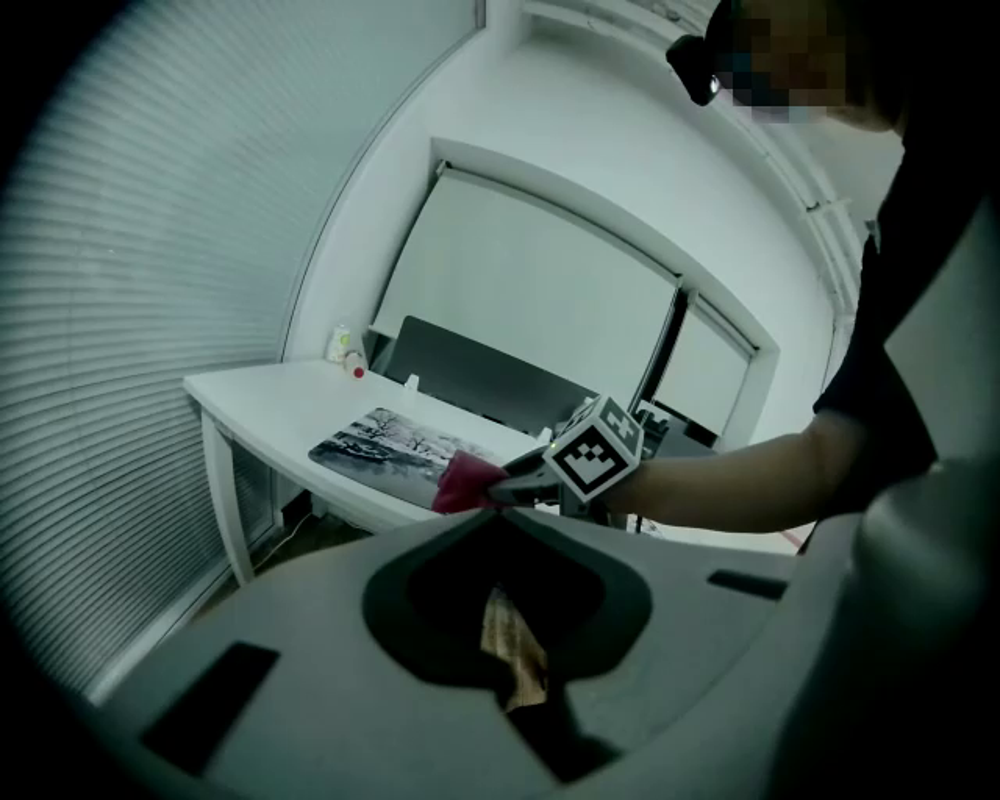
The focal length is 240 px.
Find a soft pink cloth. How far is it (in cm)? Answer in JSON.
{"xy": [466, 478], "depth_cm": 29.5}
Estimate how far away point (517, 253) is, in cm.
93.9
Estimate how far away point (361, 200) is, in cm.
58.5
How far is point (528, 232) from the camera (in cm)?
92.1
